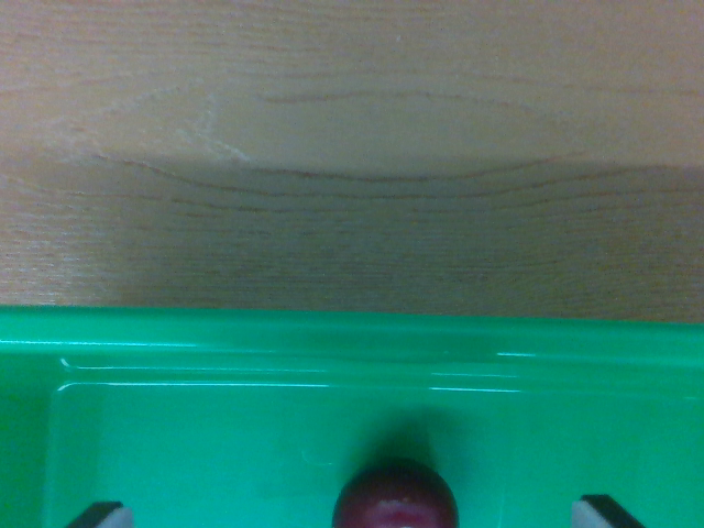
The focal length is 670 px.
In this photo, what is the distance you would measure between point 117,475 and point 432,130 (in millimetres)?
218

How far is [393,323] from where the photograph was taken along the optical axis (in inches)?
7.59

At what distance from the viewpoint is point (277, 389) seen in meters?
0.313

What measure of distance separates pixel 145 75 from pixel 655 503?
0.312 metres

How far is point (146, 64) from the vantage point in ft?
1.066

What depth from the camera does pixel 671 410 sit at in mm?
315

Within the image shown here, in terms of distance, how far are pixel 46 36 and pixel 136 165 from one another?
0.250 feet

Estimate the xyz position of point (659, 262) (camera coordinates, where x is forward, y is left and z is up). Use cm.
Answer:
(32.2, -14.4, 0.4)

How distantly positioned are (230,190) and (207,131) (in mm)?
31

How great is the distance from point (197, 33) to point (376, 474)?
0.726ft

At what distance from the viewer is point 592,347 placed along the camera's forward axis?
0.630 feet

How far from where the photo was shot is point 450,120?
325mm

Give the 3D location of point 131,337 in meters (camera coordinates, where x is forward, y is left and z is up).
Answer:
(0.189, 0.063, -0.018)

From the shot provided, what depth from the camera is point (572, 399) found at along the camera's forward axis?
1.032 ft

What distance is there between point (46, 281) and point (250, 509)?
0.468 ft

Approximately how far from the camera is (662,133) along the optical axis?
32.6cm

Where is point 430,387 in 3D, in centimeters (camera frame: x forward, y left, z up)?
(31.4, -3.5, -5.4)

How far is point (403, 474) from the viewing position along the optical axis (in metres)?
0.276
